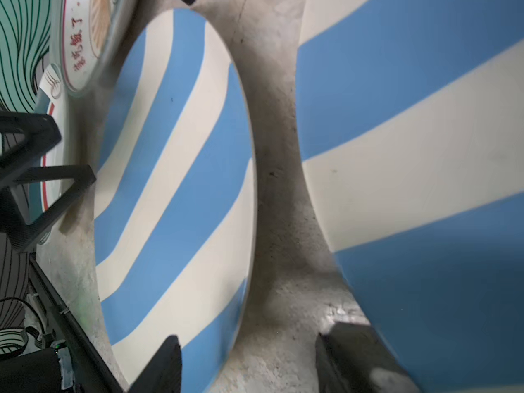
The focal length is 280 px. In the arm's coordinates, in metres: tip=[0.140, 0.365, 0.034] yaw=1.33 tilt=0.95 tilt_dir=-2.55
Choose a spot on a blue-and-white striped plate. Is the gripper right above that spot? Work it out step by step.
Blue-and-white striped plate: pixel (176, 168)
Going straight down, the gripper lands at: (284, 333)
Offset right in the picture ≈ -0.059 m
Offset up in the picture ≈ 0.067 m
Picture right, in the arm's axes = (cos(yaw), sin(yaw)) = (cos(1.33), sin(1.33)) = (0.238, 0.971)
Picture up, in the arm's axes = (-sin(yaw), cos(yaw)) = (-0.971, 0.238)
Move = offset right × picture right + offset up × picture up = -0.059 × (0.238, 0.971) + 0.067 × (-0.971, 0.238) = (-0.079, -0.041) m
New position = tip + move = (0.140, 0.365) + (-0.079, -0.041) = (0.061, 0.324) m
Distance to move = √((-0.079)² + (-0.041)²) = 0.089 m
Lined up (within 0.02 m)? 0.089 ≥ 0.02, so no
